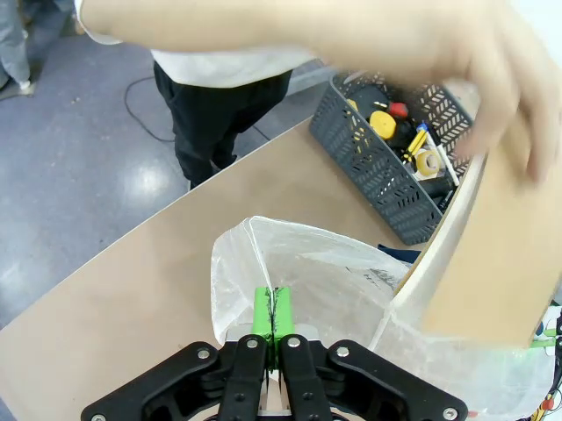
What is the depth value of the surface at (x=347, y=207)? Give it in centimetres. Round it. 50cm, roughly.
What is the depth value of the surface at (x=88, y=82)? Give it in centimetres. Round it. 133cm, roughly.
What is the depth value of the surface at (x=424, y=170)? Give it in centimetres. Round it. 53cm, roughly.
